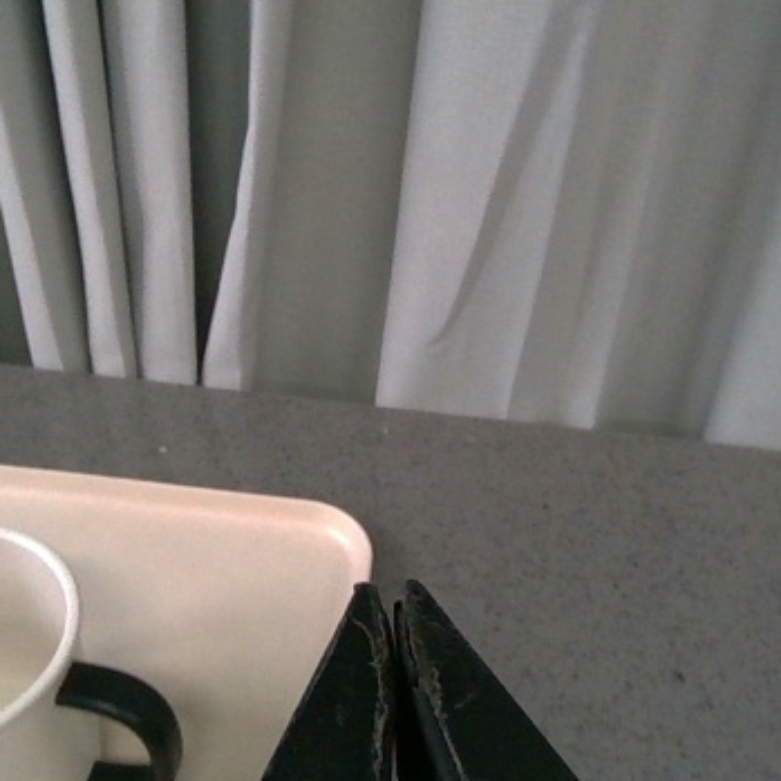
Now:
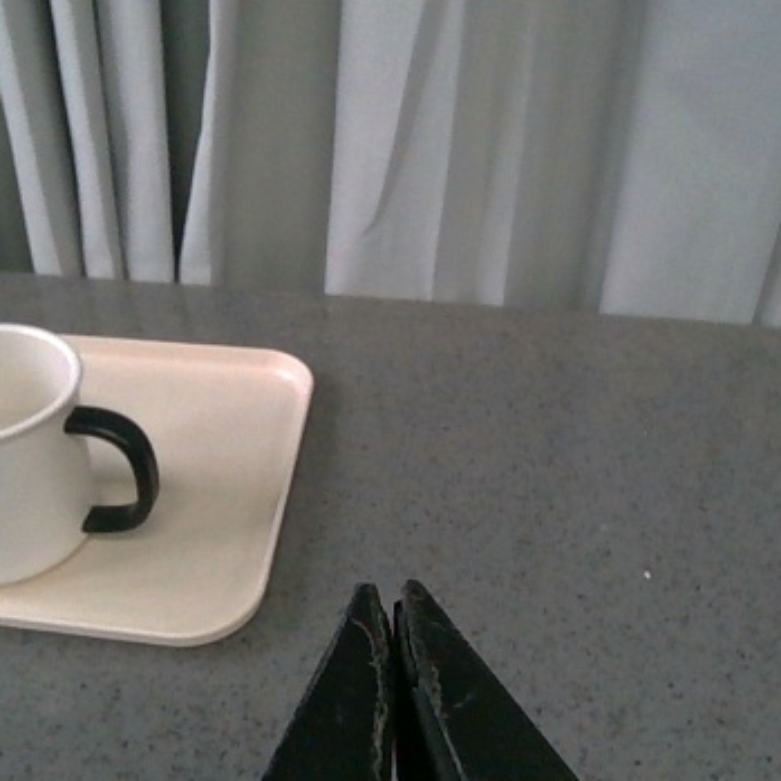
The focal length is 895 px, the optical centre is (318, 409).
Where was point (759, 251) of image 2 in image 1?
out of view
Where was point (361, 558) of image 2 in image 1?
out of view
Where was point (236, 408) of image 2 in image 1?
[275, 581]
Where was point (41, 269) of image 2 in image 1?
[39, 363]
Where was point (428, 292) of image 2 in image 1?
[503, 408]
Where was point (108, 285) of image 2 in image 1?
[118, 386]
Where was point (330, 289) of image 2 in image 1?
[383, 400]
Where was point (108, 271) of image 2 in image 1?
[118, 369]
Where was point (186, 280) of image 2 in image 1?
[211, 383]
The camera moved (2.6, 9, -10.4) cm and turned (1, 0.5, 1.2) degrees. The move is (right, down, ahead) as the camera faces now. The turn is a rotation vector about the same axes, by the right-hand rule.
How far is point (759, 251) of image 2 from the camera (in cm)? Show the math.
Same point in image 1: out of view, so can't triangulate
Depth by eye ~ 55.7 cm
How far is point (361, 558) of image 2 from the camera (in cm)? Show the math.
Same point in image 1: out of view, so can't triangulate
Depth by eye ~ 41.9 cm
